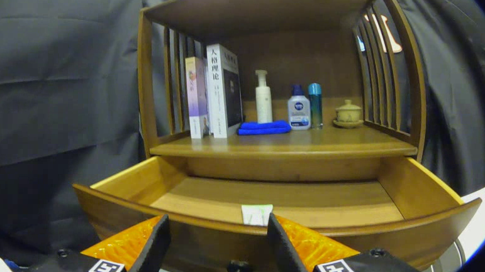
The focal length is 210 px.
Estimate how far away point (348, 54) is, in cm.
52.7
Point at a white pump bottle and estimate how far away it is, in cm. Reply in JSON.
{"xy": [262, 97], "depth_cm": 56.2}
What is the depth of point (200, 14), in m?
0.452
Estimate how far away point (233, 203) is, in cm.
38.1
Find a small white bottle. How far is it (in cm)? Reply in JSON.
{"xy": [299, 108], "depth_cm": 51.8}
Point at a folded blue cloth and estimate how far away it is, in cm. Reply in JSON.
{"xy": [263, 127], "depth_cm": 51.8}
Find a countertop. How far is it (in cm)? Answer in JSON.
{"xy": [319, 144], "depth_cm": 35.3}
